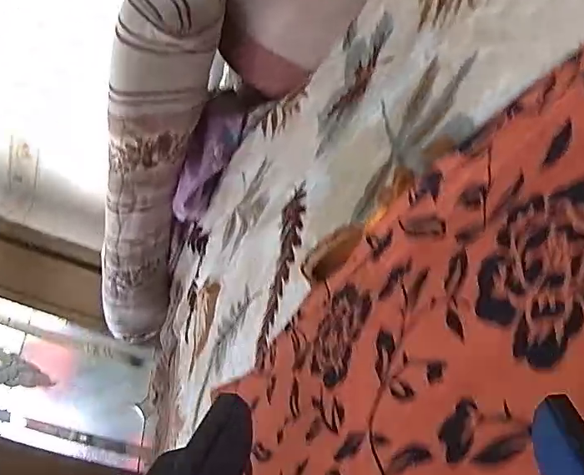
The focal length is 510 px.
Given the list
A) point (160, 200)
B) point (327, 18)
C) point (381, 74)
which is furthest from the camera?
point (160, 200)

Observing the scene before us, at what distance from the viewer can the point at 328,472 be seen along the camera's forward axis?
0.270m

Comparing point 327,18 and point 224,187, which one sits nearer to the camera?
point 327,18

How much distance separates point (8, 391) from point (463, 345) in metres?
1.269

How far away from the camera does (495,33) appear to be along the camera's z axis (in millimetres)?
315

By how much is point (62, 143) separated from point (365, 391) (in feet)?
4.060

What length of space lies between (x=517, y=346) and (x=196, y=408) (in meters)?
0.581

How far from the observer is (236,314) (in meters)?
0.629

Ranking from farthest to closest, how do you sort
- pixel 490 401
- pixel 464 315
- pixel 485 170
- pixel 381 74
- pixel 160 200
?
pixel 160 200
pixel 381 74
pixel 485 170
pixel 464 315
pixel 490 401

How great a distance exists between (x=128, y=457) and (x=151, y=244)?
0.644 meters

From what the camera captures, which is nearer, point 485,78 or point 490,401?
point 490,401

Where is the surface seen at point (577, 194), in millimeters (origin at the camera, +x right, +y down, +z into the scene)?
(108, -17, 173)

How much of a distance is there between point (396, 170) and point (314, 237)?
130mm

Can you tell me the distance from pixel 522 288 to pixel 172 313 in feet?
2.853

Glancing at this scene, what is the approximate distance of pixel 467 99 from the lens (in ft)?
1.057

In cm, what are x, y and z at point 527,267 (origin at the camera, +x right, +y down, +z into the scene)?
(9.3, 1.2, 18.8)

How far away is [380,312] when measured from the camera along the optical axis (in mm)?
282

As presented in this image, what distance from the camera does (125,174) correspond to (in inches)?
29.06

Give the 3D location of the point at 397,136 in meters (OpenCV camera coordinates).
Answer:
(0.082, -0.081, 0.397)

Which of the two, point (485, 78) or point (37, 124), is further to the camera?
point (37, 124)

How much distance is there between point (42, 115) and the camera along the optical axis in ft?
3.904

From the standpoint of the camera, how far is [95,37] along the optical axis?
3.346 feet

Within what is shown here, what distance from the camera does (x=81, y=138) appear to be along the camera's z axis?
49.27 inches
